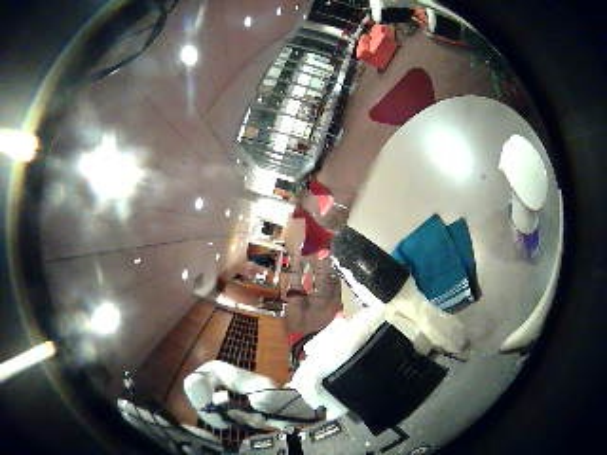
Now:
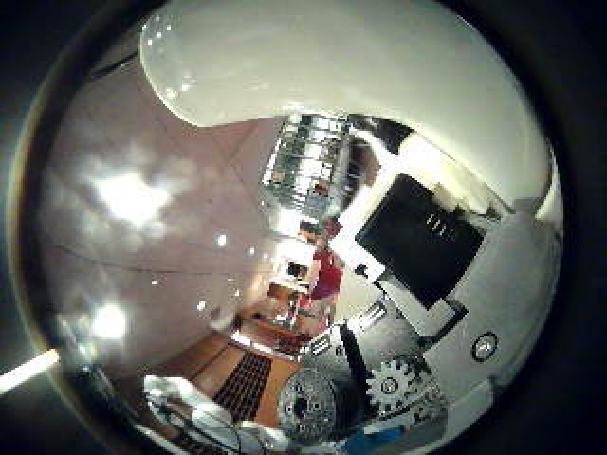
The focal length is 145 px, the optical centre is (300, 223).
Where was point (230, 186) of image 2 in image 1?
[203, 145]
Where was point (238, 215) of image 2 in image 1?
[212, 175]
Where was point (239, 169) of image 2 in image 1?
[214, 126]
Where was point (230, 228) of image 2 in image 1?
[206, 191]
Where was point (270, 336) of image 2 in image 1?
[252, 295]
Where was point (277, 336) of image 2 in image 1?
[259, 294]
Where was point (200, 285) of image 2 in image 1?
[182, 254]
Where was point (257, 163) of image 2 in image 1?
[231, 119]
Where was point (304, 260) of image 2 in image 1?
[279, 219]
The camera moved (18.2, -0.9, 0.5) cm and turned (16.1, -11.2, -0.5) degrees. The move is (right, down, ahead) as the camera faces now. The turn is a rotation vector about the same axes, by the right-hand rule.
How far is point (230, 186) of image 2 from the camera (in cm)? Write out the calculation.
In image 1: (203, 145)
Lens distortion: too large to triangulate
Depth by eye ~ 319.1 cm
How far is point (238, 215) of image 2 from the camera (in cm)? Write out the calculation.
In image 1: (212, 175)
Lens distortion: too large to triangulate
Depth by eye ~ 375.4 cm
